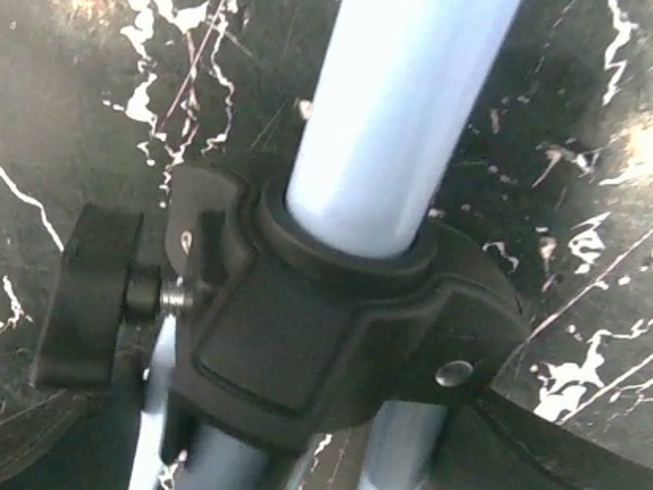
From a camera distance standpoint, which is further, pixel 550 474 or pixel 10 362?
pixel 10 362

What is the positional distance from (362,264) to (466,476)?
0.05 metres

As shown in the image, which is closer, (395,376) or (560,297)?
(395,376)

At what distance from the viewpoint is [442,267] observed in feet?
0.32

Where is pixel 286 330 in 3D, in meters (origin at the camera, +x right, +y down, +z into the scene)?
(-0.006, 0.012, 0.083)

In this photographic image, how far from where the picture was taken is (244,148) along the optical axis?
13.1 cm

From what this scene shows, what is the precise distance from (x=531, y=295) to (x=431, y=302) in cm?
5.2

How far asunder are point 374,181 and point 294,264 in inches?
0.61

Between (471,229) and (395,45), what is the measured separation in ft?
0.20

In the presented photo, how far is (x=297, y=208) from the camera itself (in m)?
0.09

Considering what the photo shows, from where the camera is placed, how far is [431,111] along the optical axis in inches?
3.05

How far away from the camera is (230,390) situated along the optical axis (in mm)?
83

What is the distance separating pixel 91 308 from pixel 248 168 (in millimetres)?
32

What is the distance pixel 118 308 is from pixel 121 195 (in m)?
0.06

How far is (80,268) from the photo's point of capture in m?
0.09

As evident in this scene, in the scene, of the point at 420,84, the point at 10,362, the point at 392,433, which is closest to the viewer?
the point at 420,84

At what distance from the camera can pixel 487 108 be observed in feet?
0.38

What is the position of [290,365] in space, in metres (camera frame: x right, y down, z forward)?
(-0.005, 0.016, 0.083)

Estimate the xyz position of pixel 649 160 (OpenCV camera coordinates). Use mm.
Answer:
(57, -15, 114)

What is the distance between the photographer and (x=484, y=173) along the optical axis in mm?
122

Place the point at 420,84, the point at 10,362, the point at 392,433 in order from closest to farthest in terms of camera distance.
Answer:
the point at 420,84 < the point at 392,433 < the point at 10,362

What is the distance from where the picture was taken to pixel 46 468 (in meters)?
0.08

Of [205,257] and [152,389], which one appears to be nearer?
[205,257]
